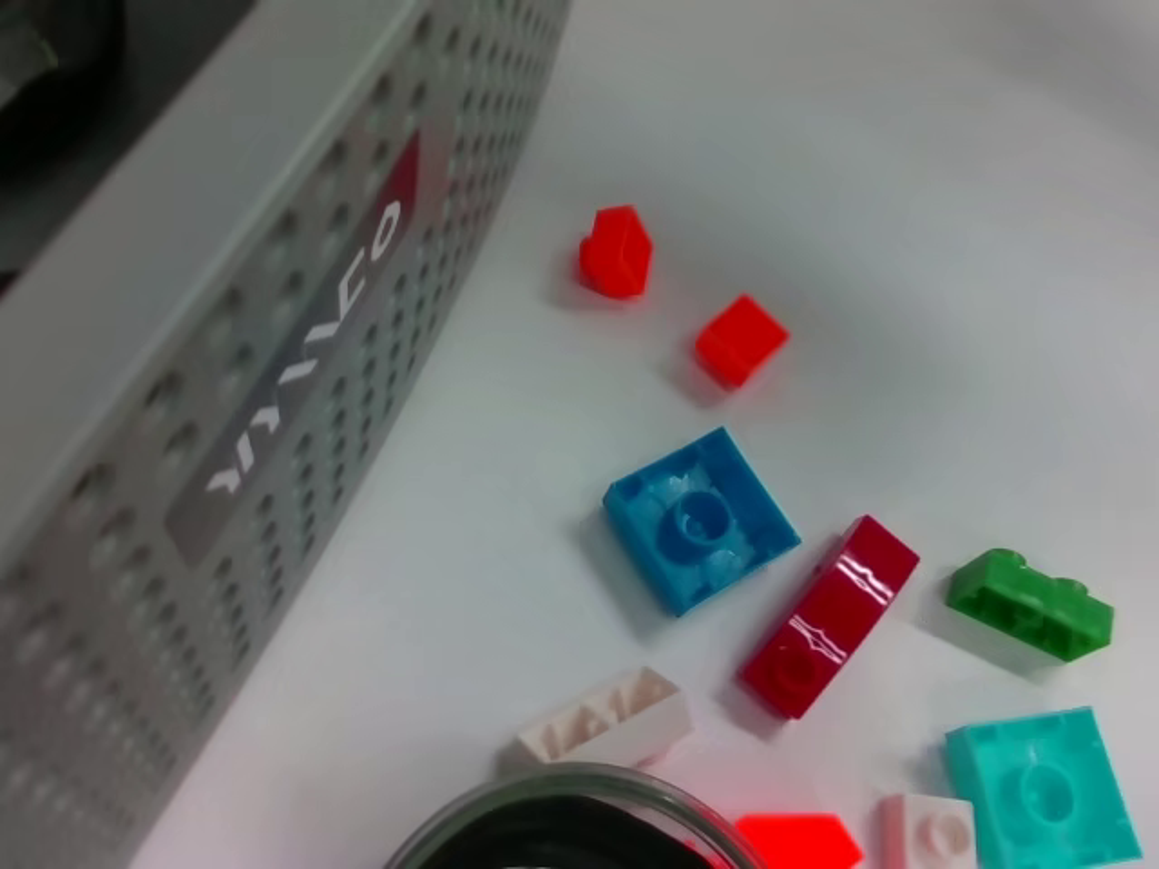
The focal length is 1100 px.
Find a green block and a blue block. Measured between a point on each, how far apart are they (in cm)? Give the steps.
Green block: pixel (1044, 611), depth ≈ 24.7 cm
Blue block: pixel (698, 524), depth ≈ 24.6 cm
Gap in the image plane ≈ 7.9 cm
Depth gap = 24.7 − 24.6 = 0.1 cm
Total distance = √(gap in the image plane² + depth gap²) = √(7.9² + 0.1²) = 7.9 cm
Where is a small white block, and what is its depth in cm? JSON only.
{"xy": [928, 828], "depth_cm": 22.4}
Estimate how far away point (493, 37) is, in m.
0.16
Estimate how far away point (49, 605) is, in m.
0.10
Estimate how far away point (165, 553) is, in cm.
12.2
